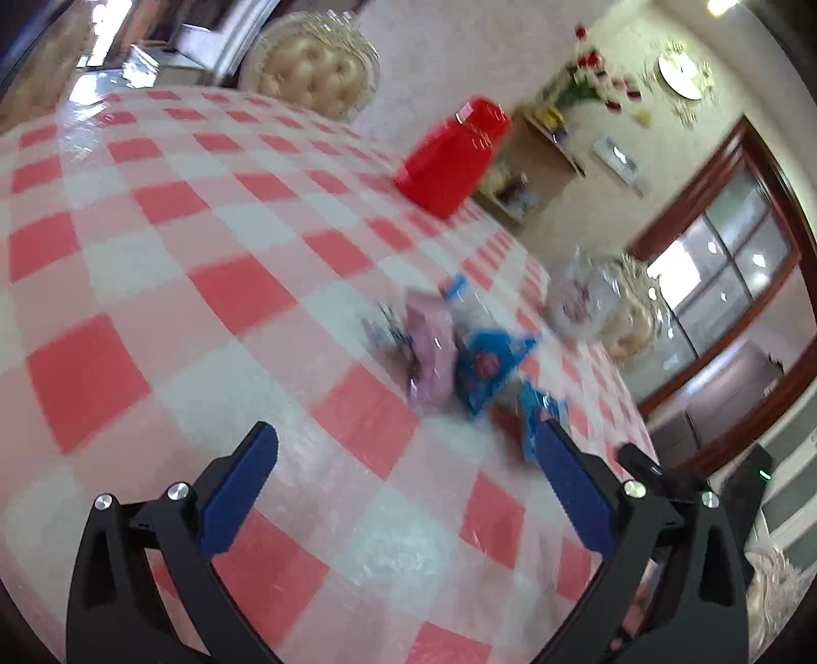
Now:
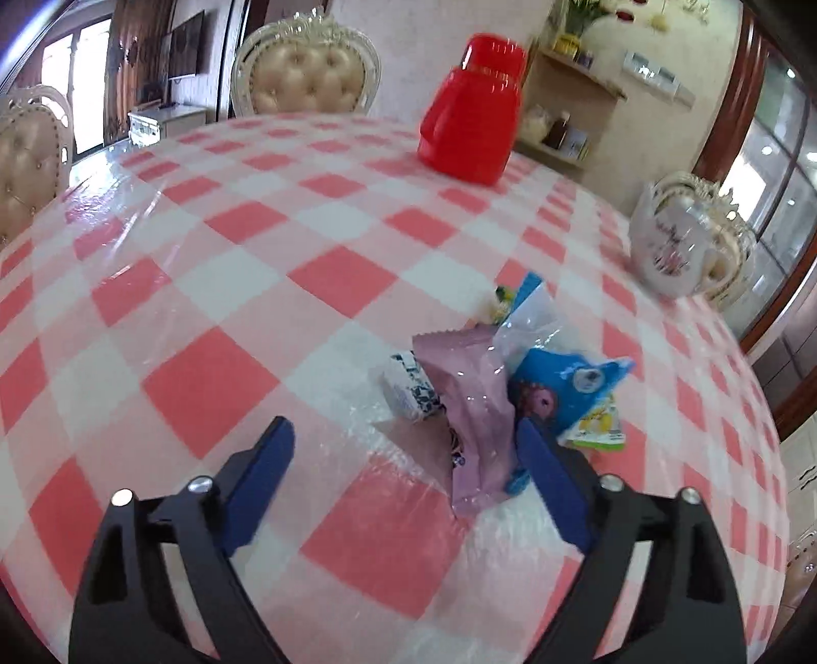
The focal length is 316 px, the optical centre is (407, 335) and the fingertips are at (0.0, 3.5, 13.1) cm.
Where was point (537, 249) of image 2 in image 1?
[470, 275]
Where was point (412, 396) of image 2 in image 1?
[388, 332]
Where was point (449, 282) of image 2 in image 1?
[406, 276]
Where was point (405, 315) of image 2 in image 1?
[377, 288]
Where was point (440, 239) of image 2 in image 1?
[402, 247]
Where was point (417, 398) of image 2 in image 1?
[391, 333]
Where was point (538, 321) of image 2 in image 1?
[474, 305]
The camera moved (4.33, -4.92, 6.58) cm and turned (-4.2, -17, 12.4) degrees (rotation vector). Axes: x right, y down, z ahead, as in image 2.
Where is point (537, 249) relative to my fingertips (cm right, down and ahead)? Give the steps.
In image 1: (470, 275)
Lens distortion: too large to triangulate
Estimated depth ≈ 31.7 cm
Right of the camera ≈ 14.4 cm
Down from the camera ≈ -9.5 cm
Offset = (right, down, depth) - fingertips = (14.4, -9.5, 31.7) - (0.0, 3.5, 13.1) = (14.4, -13.0, 18.6) cm
Between the fingers? no
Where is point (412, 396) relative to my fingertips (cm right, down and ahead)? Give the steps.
In image 1: (388, 332)
Lens distortion: small
Corrected for the turn = (388, 332) rotated by (4.2, 17, -12.4) degrees = (480, 302)
Parallax in y = 302 - 396 = -94 px
Pixels from centre = 302 - 335 = -33 px
Depth = (focal length * move down - pixels from centre * move ahead) / parallax = (316 * (-4.92) - (-33) * 6.58) / (-94) = (-1554.72 - (-217.14)) / (-94) = -1337.58 / (-94) = 14.2 cm
Right of the camera = (x - centre x) * depth / focal length = (412 - 407) * 14.2 / 316 = 0.2 cm
Down from the camera = (y - centre y) * depth / focal length = (396 - 335) * 14.2 / 316 = 2.7 cm
Offset = (right, down, depth) - fingertips = (0.2, 2.7, 14.2) - (0.0, 3.5, 13.1) = (0.2, -0.8, 1.1) cm
Between the fingers? maybe
